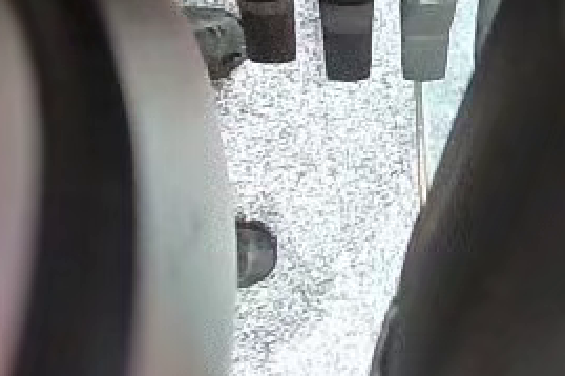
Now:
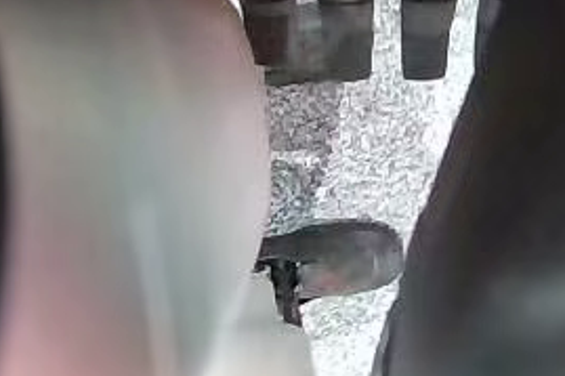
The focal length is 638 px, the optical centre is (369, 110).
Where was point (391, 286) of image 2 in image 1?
[264, 281]
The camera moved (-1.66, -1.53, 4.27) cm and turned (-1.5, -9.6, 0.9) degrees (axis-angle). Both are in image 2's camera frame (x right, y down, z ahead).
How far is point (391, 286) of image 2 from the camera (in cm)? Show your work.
Same point in image 1: (264, 281)
Lens distortion: small
With the camera's turn undone = (264, 281) rotated by (1.5, 9.6, -0.9) degrees = (375, 262)
Parallax in y = 262 - 286 = -24 px
Pixels from centre = 262 - 110 = 152 px
Depth = (focal length * move down - pixels from centre * move ahead) / parallax = (638 * (-1.53) - 152 * 4.27) / (-24) = (-976.14 - 649.04) / (-24) = -1625.18 / (-24) = 67.7 cm
